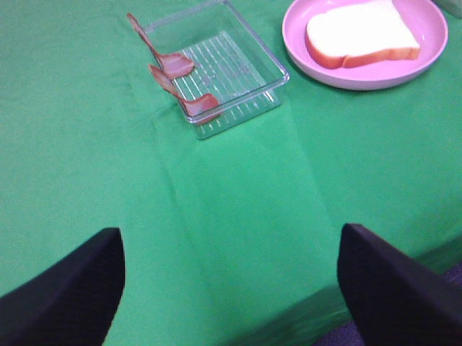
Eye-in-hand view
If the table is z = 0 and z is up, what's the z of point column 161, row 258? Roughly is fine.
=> It's 0 centimeters up.
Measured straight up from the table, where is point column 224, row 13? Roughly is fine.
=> It's 3 centimeters up.
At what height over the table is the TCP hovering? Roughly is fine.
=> I'd estimate 23 centimeters.
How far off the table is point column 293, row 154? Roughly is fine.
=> It's 0 centimeters up.
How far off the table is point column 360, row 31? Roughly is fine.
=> Its height is 3 centimeters.
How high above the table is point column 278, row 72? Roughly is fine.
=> It's 4 centimeters up.
